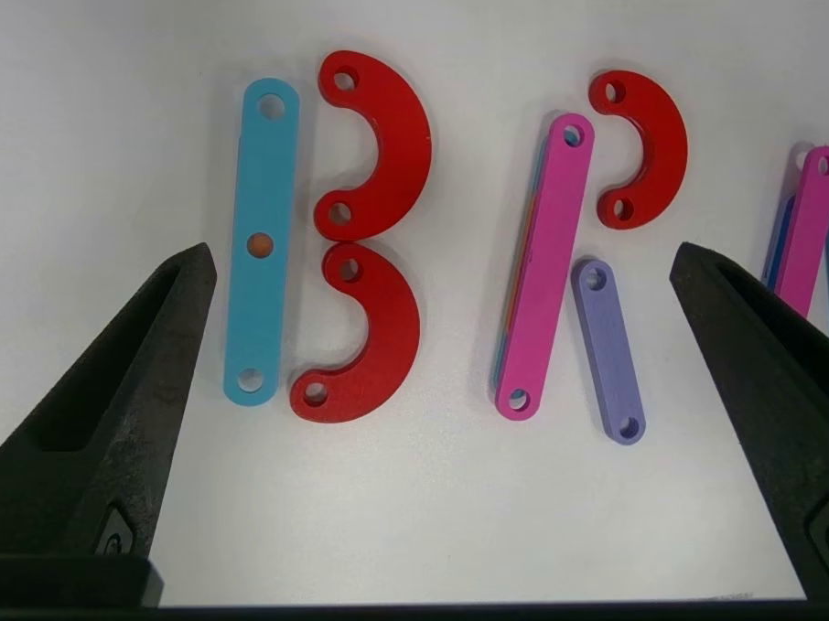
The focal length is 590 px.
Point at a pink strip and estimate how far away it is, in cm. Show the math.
Location: (532, 326)
Edge pixels: (513, 418), (576, 114)
Size in pixels = sqrt((576 - 513)^2 + (418 - 114)^2) = 310 px
Real size ≈ 13.1 cm
Distance = focal length * real size / size in pixels = 590 * 13.1 / 310 = 24.9 cm
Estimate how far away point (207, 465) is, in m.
0.230
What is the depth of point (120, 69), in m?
0.211
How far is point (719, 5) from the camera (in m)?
0.271
